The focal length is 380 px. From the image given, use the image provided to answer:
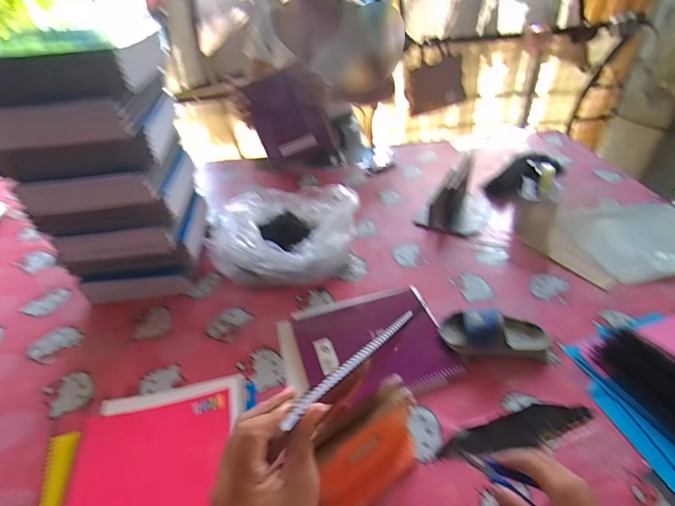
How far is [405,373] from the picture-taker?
604 millimetres

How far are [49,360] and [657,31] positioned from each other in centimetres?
268.3

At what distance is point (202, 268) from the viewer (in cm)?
83.7

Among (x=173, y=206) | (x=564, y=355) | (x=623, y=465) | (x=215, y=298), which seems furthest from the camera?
(x=215, y=298)

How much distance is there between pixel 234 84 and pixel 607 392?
1.128 metres

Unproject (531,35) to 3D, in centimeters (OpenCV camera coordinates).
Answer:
(90.5, -101.6, 175.0)

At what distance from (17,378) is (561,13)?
2451mm

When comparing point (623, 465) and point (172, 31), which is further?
point (172, 31)

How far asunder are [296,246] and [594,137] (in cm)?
243.0

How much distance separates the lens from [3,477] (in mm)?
525

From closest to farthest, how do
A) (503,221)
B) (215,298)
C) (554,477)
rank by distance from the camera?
(554,477) < (215,298) < (503,221)

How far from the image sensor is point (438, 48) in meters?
1.741

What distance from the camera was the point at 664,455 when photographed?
497mm

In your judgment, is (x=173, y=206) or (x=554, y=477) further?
(x=173, y=206)

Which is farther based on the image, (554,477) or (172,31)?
(172,31)

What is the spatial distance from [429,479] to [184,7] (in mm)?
1943

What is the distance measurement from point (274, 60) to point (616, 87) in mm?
1976

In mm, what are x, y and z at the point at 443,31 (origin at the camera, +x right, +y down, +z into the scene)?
(496, -1040, 1758)

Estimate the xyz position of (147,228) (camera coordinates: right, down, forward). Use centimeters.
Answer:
(-35.4, -4.5, 69.9)

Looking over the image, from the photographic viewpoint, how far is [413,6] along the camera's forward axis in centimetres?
176.5

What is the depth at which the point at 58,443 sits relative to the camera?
0.500m

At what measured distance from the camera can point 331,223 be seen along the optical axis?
0.803 meters

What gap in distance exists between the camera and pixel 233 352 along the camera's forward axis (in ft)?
2.190
